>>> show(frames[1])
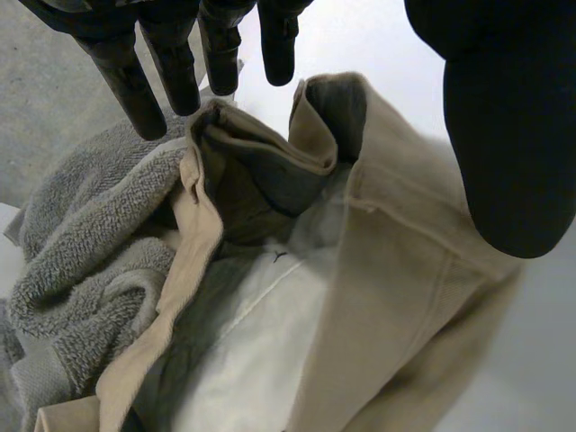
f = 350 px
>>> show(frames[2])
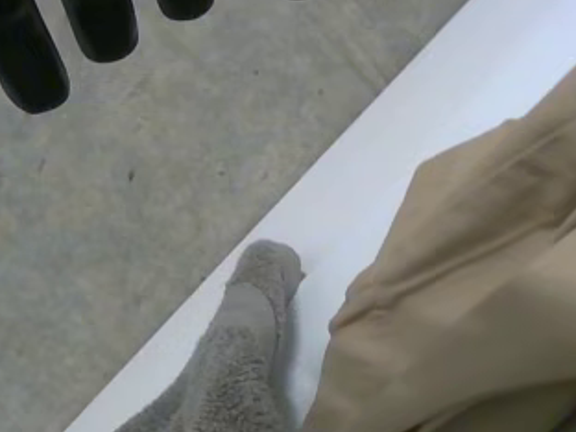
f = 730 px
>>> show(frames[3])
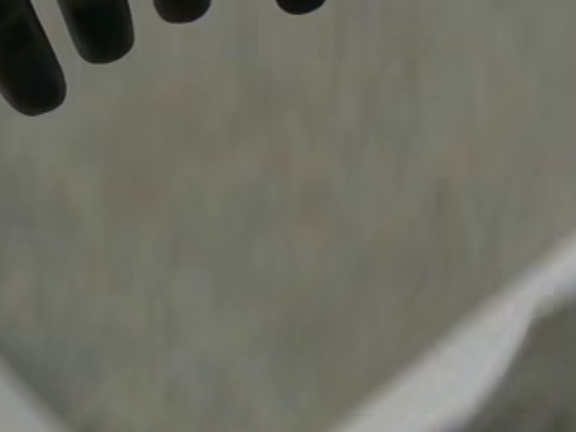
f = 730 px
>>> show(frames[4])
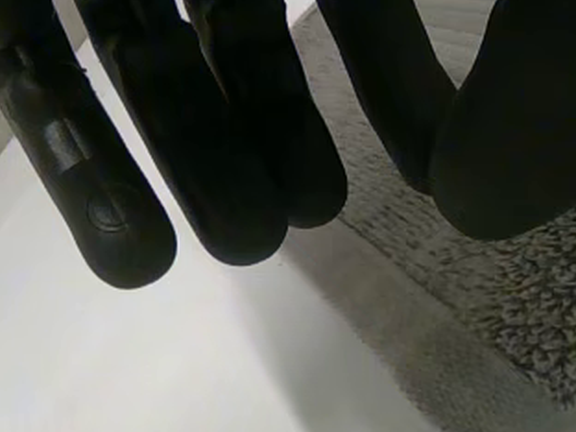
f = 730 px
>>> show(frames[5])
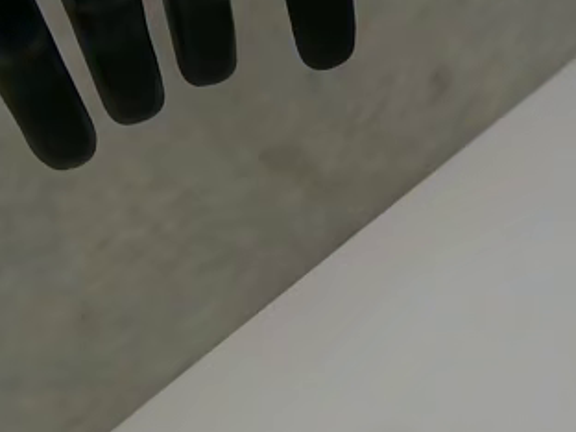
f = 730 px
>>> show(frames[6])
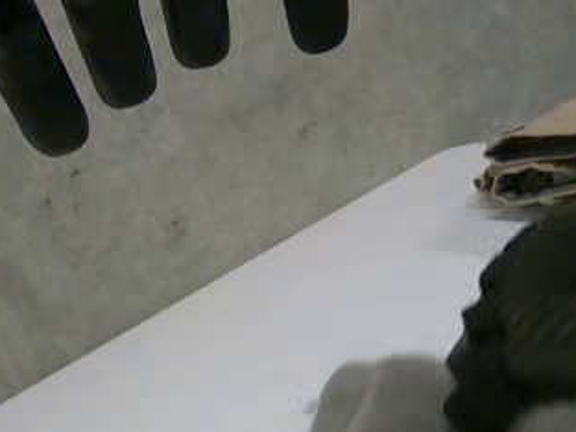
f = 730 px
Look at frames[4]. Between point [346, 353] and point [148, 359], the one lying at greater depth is point [148, 359].
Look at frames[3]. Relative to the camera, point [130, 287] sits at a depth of 22.6 in.
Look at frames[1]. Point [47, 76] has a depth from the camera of 18.5 in.
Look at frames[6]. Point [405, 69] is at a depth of 38.2 in.
